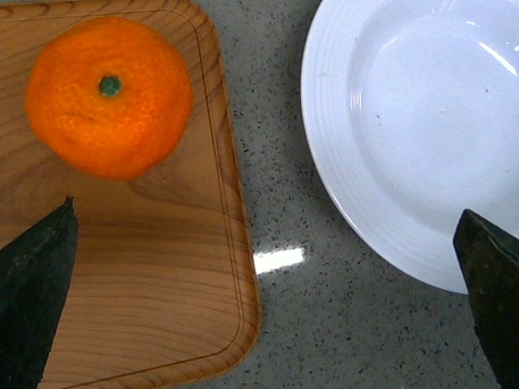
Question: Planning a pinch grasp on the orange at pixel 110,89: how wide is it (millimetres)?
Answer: 67

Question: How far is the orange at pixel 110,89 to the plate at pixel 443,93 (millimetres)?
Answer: 218

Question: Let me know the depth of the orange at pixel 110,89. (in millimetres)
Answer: 179

